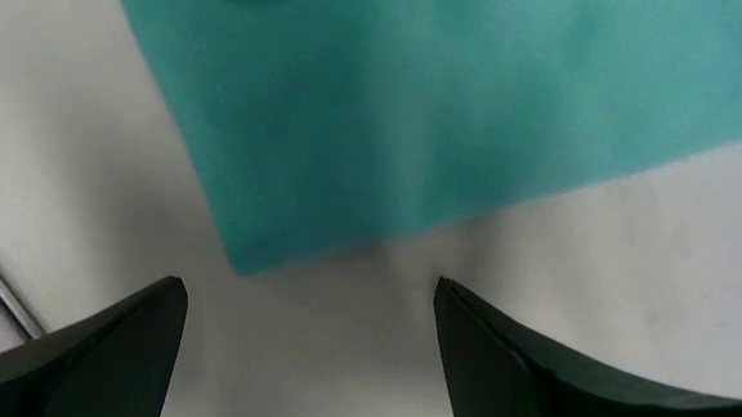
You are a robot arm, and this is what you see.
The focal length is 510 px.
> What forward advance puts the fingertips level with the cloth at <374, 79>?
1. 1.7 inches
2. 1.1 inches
2
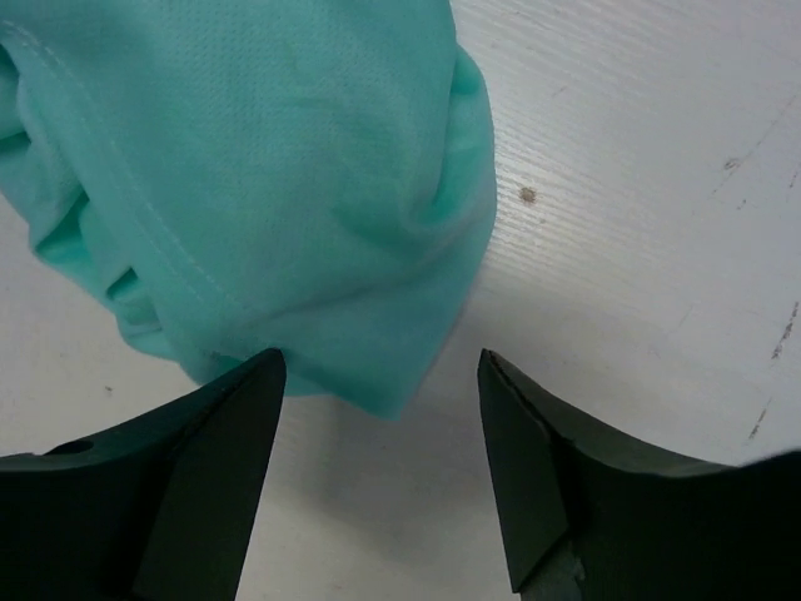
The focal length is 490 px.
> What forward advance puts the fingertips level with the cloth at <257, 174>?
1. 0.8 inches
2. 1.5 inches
2
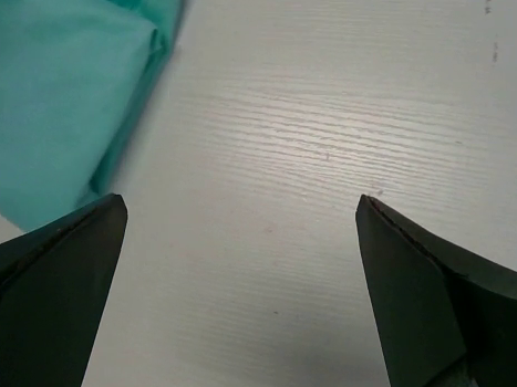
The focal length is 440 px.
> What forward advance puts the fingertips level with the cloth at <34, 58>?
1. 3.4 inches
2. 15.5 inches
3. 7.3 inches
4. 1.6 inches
3
